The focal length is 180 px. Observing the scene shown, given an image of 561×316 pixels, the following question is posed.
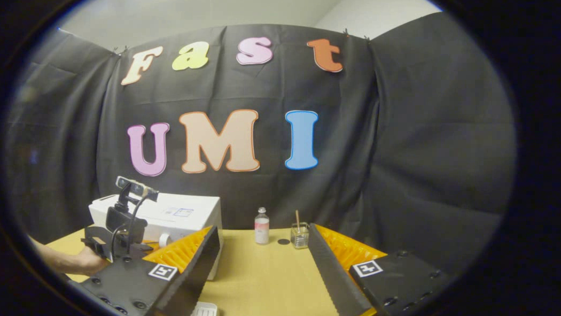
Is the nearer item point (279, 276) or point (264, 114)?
point (279, 276)

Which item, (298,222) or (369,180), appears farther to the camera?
(369,180)

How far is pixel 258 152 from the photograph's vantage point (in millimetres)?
772

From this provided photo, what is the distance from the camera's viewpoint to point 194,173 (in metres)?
0.733

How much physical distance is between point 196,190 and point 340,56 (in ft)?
3.701

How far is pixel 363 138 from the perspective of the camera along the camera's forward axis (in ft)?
2.674

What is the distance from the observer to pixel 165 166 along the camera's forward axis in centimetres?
71.0

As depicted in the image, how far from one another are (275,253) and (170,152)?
70.6 centimetres

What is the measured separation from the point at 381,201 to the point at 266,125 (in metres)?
0.709

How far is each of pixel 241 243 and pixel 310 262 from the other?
30.9cm

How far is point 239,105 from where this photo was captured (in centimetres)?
75.1

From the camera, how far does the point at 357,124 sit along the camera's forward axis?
792 mm

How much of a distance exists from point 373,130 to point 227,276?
3.148ft

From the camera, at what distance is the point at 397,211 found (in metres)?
0.617

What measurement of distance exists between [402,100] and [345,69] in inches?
14.36

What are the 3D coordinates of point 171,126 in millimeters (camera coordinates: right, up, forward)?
(-531, 177, 704)

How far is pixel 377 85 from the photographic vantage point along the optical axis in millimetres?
751

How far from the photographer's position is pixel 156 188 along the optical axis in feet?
2.300

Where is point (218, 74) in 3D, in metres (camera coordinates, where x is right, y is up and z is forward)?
(-0.307, 0.485, 0.737)

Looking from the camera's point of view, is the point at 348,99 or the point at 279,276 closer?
the point at 279,276

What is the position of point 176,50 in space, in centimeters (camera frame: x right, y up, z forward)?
(-60.6, 74.4, 68.9)
